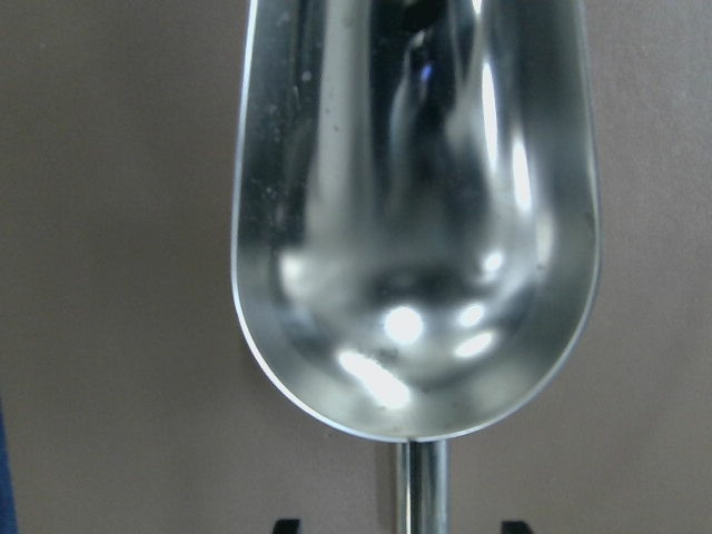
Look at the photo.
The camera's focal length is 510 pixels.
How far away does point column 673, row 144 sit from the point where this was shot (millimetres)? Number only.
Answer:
177
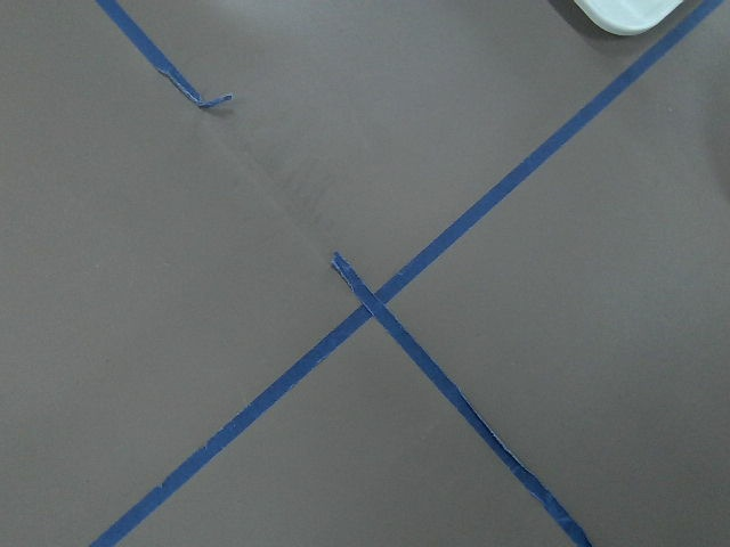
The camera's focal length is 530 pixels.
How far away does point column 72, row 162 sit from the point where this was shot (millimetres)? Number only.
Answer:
329
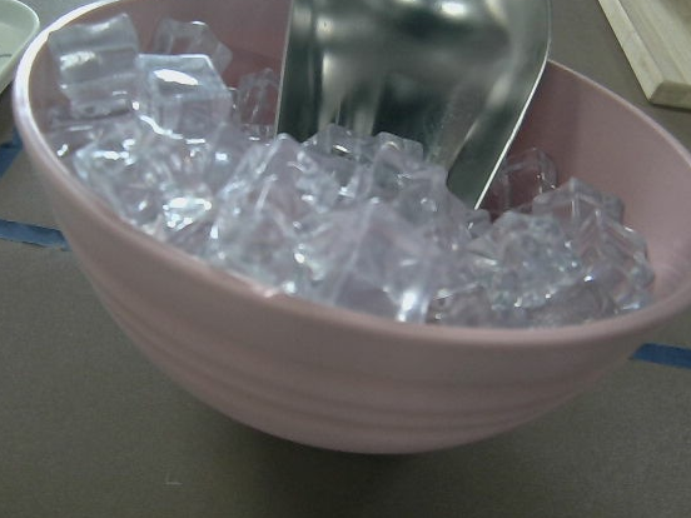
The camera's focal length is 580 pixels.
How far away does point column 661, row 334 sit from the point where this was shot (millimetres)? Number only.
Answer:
267
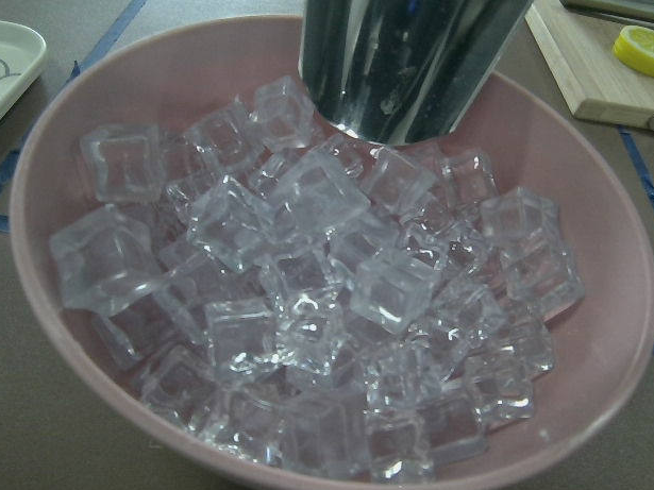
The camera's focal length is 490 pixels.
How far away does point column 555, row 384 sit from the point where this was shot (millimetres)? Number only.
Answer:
167
